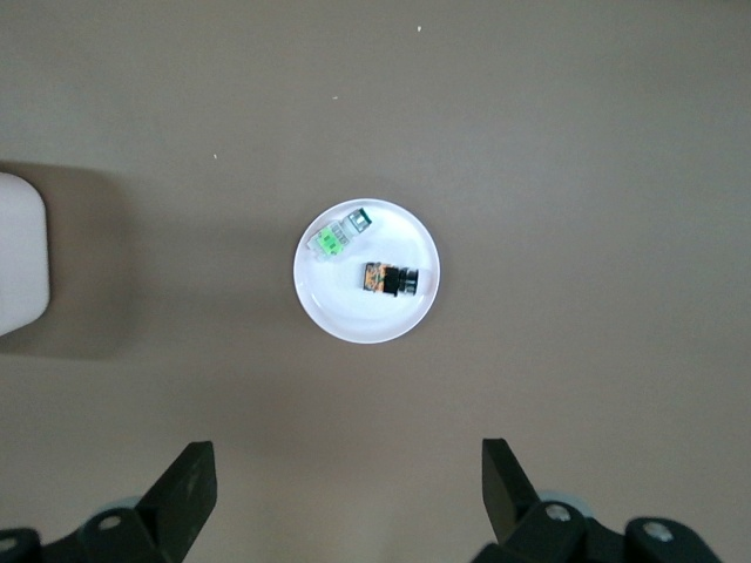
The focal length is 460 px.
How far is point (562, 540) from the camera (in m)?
0.095
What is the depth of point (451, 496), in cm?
64.0
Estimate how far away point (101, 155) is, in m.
0.572
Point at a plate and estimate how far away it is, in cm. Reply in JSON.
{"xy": [358, 316], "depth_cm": 59.8}
